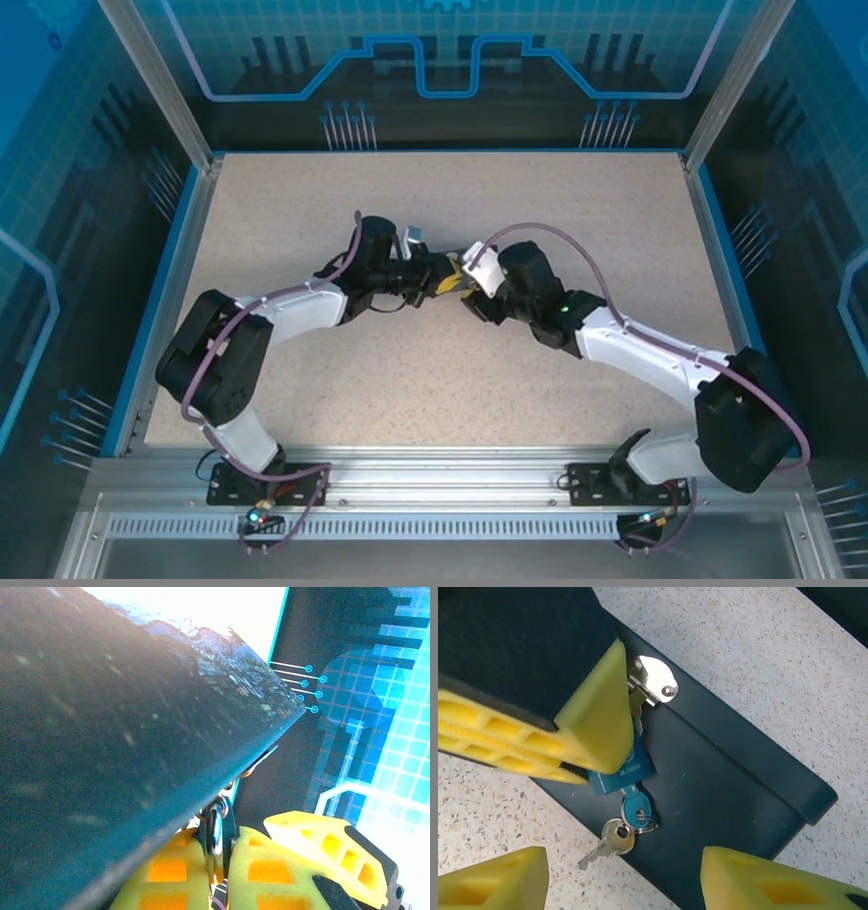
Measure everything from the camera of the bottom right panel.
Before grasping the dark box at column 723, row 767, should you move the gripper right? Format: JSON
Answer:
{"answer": true}
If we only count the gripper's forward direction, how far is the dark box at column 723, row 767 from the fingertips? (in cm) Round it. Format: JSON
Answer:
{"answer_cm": 4}
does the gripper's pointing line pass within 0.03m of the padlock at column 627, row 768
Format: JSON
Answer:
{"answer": true}
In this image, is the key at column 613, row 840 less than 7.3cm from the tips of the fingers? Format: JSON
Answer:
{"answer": true}
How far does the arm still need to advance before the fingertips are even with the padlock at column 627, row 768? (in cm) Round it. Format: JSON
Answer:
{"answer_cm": 3}
